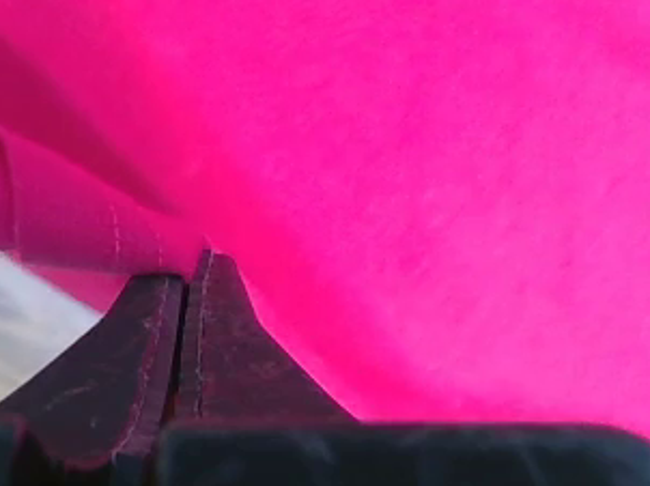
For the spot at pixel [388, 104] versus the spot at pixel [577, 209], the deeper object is the spot at pixel [577, 209].
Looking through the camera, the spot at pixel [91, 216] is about 13.5 centimetres away.
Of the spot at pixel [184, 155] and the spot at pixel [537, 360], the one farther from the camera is the spot at pixel [537, 360].
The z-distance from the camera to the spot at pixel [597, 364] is 30.9 centimetres.
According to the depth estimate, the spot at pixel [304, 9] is 18.9 centimetres from the camera.
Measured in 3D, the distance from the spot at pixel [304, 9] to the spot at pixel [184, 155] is 4.4 centimetres.
